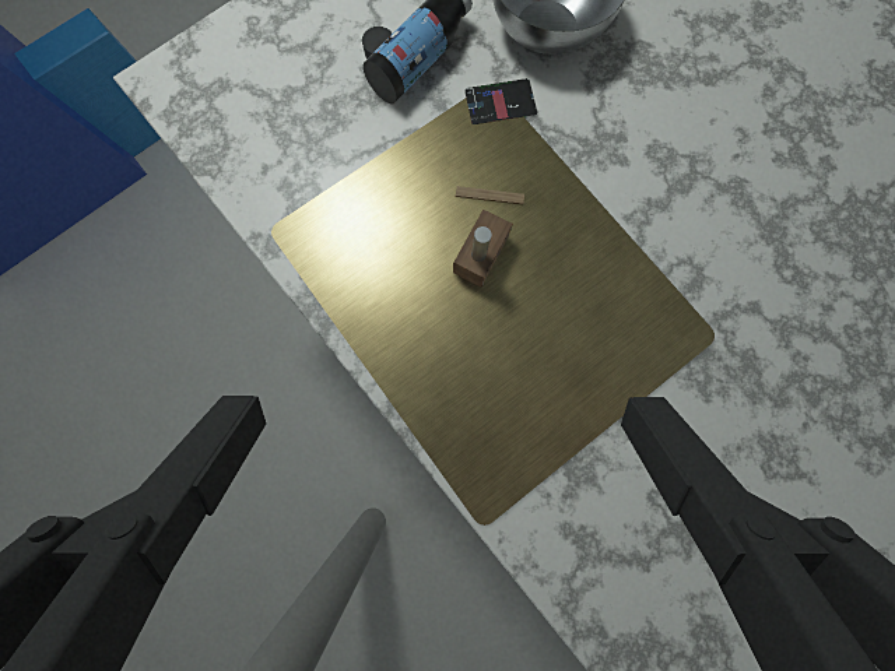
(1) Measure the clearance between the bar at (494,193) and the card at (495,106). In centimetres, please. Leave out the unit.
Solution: 8.9
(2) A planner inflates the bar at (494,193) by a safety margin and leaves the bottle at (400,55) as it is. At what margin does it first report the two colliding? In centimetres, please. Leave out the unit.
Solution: 13.3
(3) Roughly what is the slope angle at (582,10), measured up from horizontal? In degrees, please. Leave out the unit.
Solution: 35
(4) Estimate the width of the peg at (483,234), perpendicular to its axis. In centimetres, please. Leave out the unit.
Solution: 1.6
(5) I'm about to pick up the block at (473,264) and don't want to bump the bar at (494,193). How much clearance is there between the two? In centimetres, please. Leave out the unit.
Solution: 3.0
